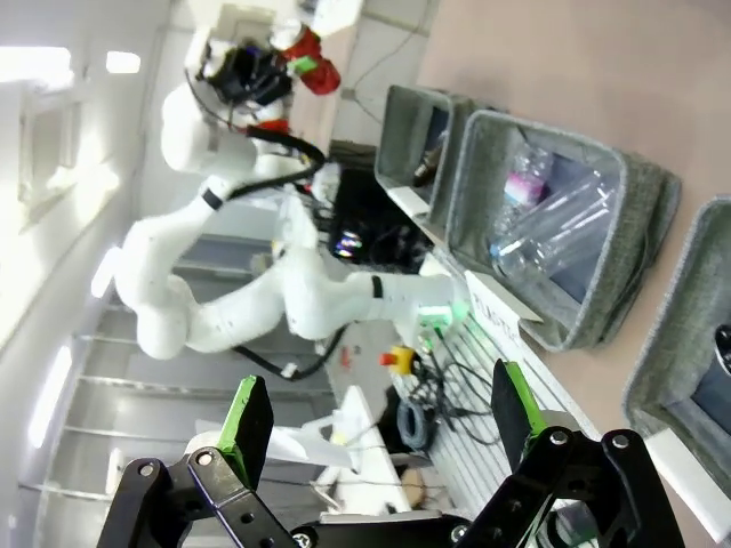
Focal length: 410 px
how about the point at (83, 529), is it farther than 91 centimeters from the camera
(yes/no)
yes
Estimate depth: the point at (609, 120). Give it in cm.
40.0 centimeters
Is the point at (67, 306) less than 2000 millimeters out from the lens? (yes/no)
no
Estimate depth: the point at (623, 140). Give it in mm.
384 millimeters
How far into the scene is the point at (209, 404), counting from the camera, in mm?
3398 millimeters
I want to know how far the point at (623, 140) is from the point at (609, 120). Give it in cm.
3.4 centimeters
